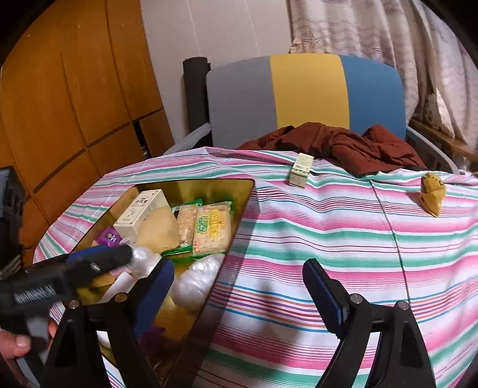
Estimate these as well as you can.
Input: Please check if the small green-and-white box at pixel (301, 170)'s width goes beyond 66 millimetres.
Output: no
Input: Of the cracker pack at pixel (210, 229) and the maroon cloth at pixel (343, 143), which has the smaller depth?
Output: the cracker pack
